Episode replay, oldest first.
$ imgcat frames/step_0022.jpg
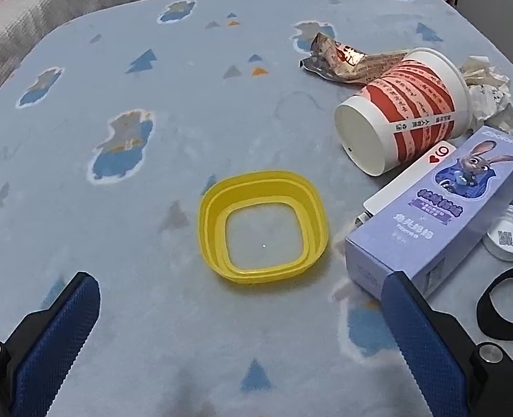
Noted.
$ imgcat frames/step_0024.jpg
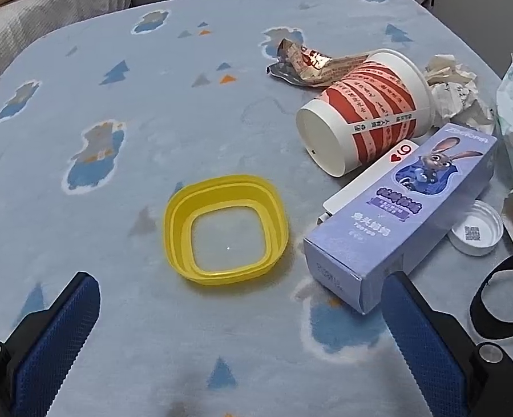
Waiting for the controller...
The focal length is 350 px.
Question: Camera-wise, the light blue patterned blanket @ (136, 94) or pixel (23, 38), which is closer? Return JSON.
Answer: {"estimate": "light blue patterned blanket @ (136, 94)"}

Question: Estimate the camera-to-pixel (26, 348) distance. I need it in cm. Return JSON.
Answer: {"estimate_cm": 6.8}

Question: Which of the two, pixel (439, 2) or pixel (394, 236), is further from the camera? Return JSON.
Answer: {"estimate": "pixel (439, 2)"}

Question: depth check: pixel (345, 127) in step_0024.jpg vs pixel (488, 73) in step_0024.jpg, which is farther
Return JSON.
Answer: {"estimate": "pixel (488, 73) in step_0024.jpg"}

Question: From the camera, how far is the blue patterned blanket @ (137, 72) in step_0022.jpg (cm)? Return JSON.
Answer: {"estimate_cm": 34.8}

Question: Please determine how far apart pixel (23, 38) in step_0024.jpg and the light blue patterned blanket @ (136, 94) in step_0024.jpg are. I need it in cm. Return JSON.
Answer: {"estimate_cm": 48.7}

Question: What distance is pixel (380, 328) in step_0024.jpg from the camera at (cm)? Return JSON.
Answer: {"estimate_cm": 17.4}

